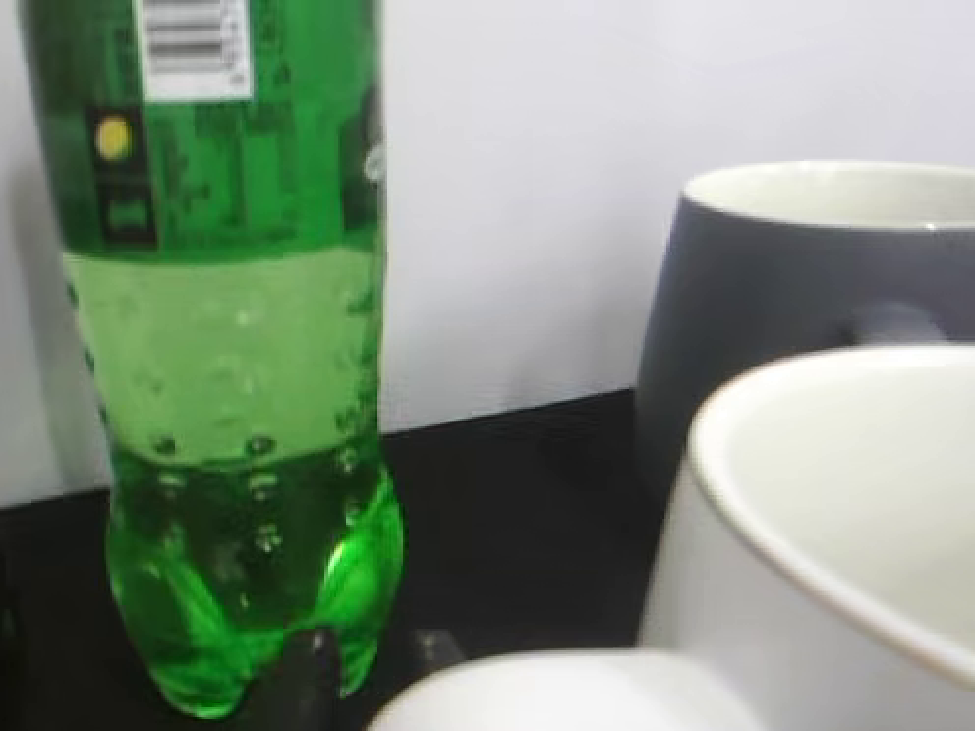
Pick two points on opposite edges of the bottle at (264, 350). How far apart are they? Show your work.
True span ≈ 5.1 cm
Edges: (91, 360), (377, 345)
Span in the image = √((377 − 91)² + (360 − 345)²) = 286 px
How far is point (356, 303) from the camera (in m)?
0.169
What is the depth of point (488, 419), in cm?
32.1
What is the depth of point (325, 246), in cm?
15.9
